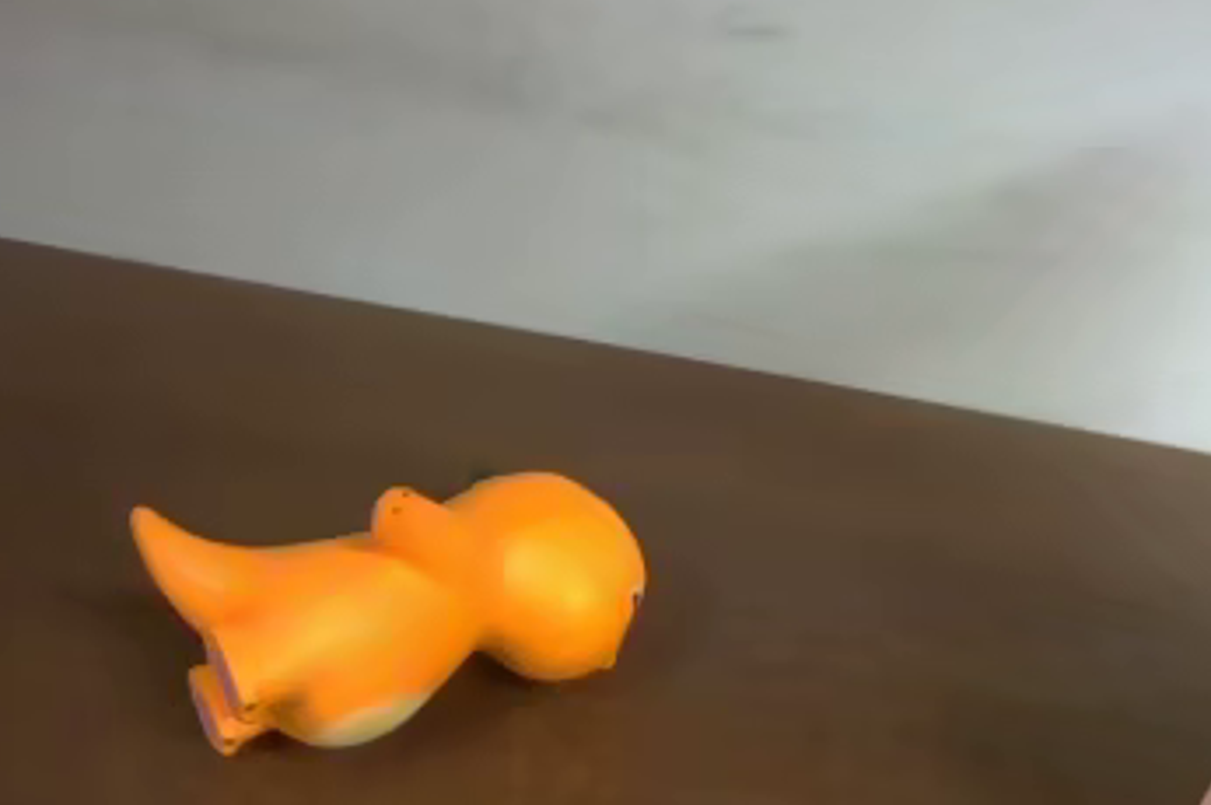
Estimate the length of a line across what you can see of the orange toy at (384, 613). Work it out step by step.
Actual span ≈ 12.9 cm
Edge pixels: (199, 630), (642, 590)
Span in pixels = √((642 - 199)² + (630 - 590)²) = 445 px
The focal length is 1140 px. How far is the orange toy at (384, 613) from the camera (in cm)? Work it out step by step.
Distance from the camera = focal length × actual span / span in pixels = 1140 × 12.9 / 445 = 33.0 cm
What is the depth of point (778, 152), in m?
0.57
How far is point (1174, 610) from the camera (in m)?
0.48
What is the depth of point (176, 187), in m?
0.61
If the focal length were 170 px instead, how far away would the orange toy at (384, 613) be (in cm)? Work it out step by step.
Distance from the camera = focal length × actual span / span in pixels = 170 × 12.9 / 445 = 4.9 cm
